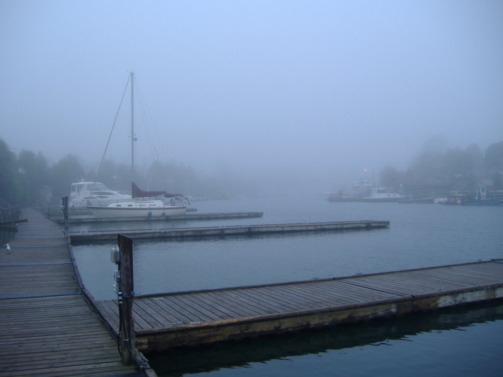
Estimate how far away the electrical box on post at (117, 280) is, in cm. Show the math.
Opposite edges: (116, 270), (116, 294)
Physical size ≈ 28.7 cm
Size in pixels = 294 - 270 = 24 px
Focal length ≈ 450 px
Distance = focal length × physical size / size in pixels = 450 × 28.7 / 24 = 538.1 cm
